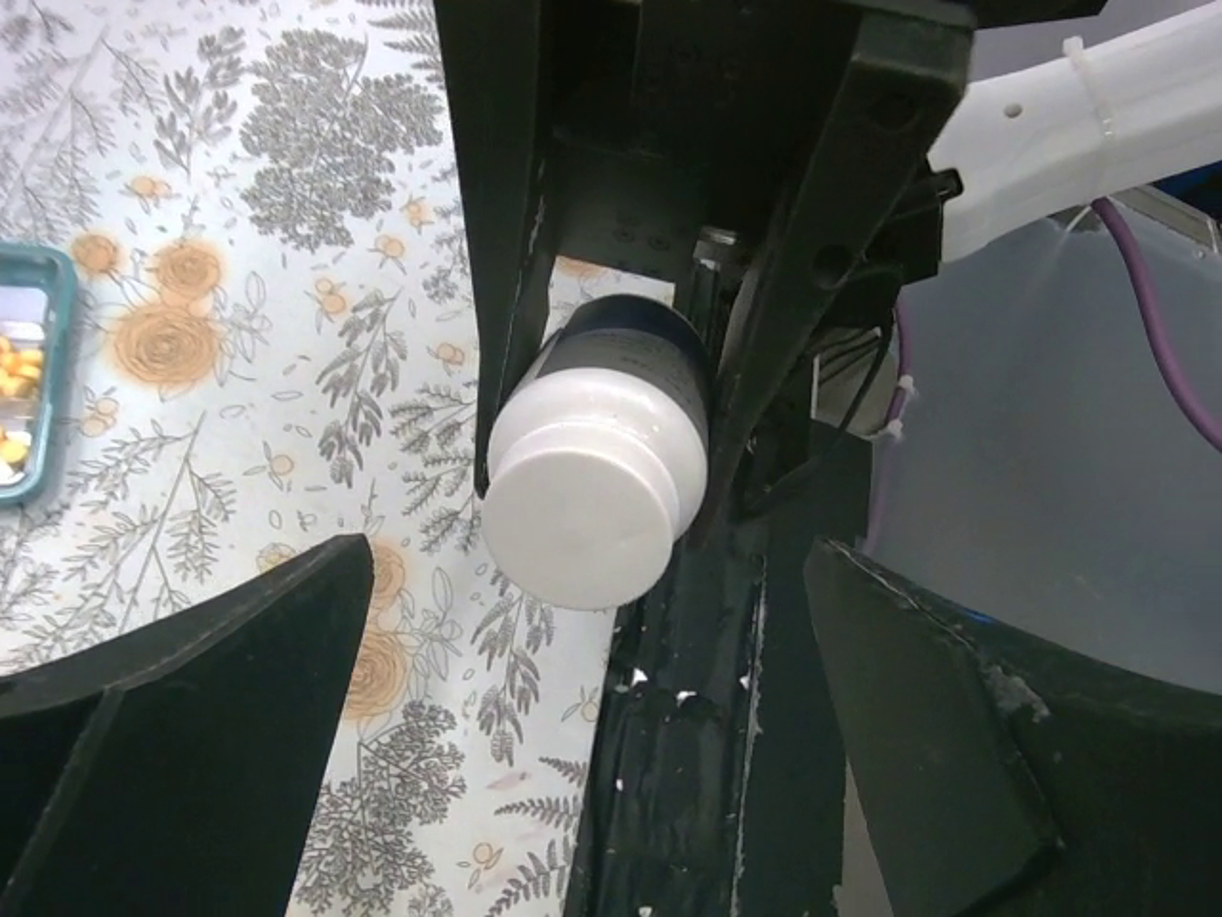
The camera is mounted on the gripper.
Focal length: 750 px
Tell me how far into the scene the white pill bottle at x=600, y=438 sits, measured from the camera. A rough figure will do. 0.14 meters.
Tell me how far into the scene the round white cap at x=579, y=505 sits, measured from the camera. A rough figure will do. 0.14 meters.
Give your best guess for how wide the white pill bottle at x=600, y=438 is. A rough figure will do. 0.05 meters.
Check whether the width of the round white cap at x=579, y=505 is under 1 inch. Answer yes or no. No.
